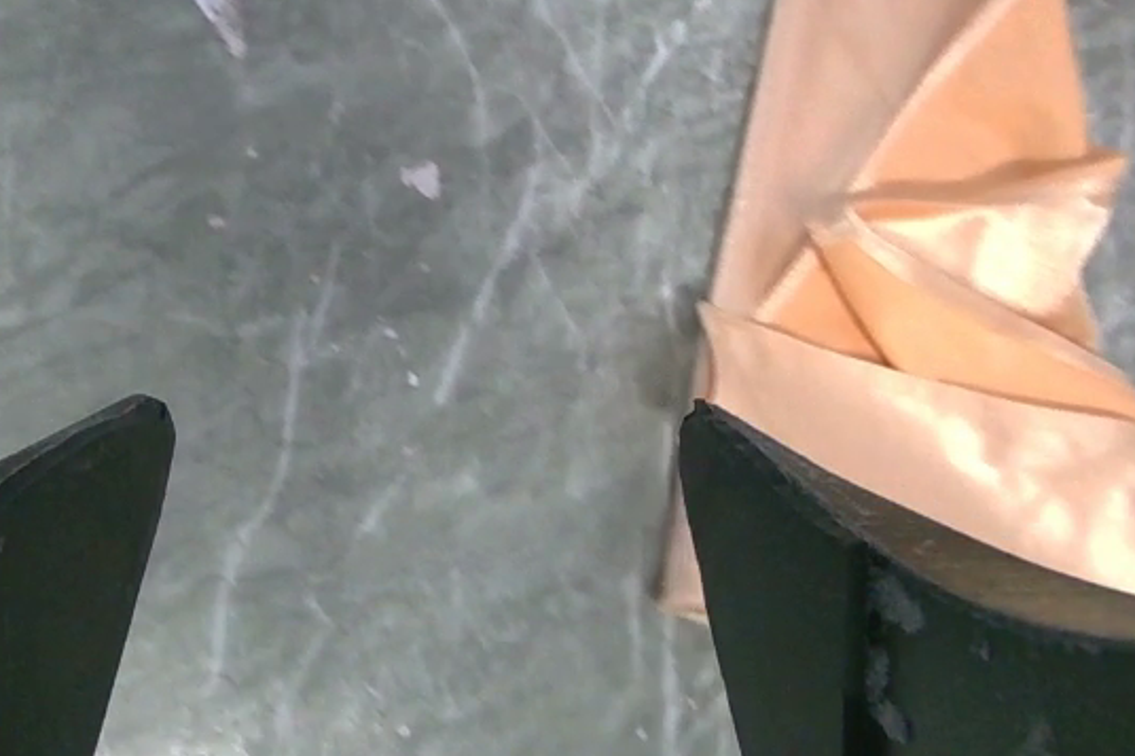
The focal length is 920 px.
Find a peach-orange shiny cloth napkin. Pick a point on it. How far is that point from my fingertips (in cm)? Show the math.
Where the fingertips would meet: pixel (419, 416), depth ≈ 14.9 cm
Peach-orange shiny cloth napkin: pixel (898, 325), depth ≈ 30.3 cm
Forward = object depth - fingertip depth = 30.3 - 14.9 = 15.4 cm
Right of the fingertips ≈ 15.3 cm
Down from the fingertips ≈ -1.2 cm
Distance = √(forward² + right² + down²) = √(15.4² + 15.3² + (-1.2)²) = 21.7 cm
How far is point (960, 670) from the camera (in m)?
0.07
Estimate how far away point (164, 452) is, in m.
0.15
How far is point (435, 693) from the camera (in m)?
0.28
